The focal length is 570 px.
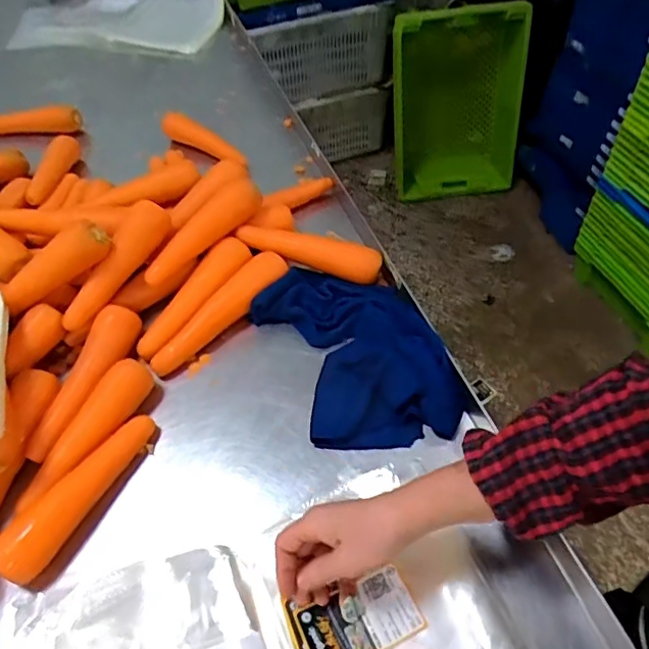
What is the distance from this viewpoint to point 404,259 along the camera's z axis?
225.1 centimetres

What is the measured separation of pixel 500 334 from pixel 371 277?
1.282m

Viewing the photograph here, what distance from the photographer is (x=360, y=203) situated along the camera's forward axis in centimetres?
256.8

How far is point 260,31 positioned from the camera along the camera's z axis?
2116mm

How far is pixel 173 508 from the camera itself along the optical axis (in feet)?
1.878

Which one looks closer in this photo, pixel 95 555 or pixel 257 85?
pixel 95 555

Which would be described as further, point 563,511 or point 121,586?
point 121,586

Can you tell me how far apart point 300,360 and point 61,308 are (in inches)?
12.04

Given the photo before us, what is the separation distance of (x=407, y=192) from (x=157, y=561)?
2.338 meters

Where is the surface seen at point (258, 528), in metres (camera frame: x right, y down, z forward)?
(-0.063, 0.196, 0.549)

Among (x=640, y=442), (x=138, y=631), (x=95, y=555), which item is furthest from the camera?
(x=95, y=555)

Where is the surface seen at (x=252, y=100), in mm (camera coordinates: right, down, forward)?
(-139, -432, 1098)

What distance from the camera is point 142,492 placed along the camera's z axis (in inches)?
23.12

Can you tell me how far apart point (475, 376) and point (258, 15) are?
1.469m

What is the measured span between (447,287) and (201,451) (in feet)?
5.241

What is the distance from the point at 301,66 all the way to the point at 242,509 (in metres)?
2.207

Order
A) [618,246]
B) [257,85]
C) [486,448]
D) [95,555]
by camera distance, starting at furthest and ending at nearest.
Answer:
[618,246] > [257,85] > [95,555] > [486,448]

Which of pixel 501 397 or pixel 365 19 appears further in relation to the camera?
pixel 365 19

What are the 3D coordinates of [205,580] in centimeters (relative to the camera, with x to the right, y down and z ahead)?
(-10.0, 21.5, 47.9)

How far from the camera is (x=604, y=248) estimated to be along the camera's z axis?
199.7 cm

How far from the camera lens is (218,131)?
3.415 feet

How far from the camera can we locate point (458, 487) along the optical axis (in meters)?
0.427

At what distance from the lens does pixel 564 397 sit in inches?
16.98
